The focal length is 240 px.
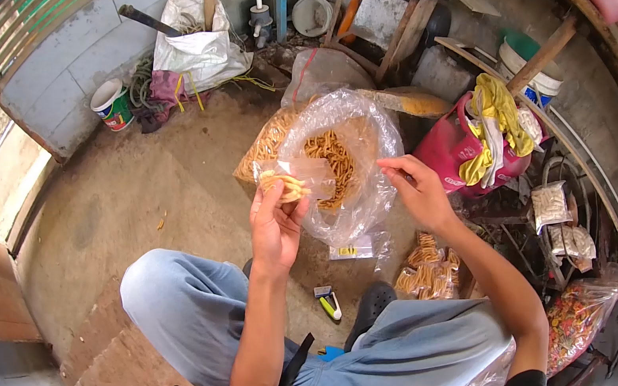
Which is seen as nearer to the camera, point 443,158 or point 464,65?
point 443,158

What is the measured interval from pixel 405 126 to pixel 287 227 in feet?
2.256

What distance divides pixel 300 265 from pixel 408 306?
1.146 feet

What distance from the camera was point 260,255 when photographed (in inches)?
12.54

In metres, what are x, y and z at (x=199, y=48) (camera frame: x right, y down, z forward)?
(-0.400, -0.537, 0.709)

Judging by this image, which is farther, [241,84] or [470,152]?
[241,84]

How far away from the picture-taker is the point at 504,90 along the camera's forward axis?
0.462 metres

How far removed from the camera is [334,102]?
1.858ft

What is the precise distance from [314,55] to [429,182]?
772 millimetres

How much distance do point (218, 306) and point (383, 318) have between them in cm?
46.7

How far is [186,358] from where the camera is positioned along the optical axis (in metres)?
0.239

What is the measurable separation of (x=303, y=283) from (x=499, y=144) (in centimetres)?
71.6

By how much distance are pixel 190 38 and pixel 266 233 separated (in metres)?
0.791

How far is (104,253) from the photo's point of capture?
2.193 feet

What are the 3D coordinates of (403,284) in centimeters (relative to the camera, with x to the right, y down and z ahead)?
(31.4, 30.1, 72.5)

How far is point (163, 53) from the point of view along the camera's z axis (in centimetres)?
73.6

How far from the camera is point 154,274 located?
23.4 cm

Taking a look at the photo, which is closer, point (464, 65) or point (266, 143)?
point (266, 143)

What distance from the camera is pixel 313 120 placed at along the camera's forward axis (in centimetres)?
56.1

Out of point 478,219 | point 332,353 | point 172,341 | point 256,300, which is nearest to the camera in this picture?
point 172,341

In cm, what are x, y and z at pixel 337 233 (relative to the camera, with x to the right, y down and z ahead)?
(7.7, 10.7, 63.8)

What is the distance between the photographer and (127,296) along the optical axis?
0.223 metres

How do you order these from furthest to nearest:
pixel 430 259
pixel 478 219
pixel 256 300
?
pixel 478 219, pixel 430 259, pixel 256 300
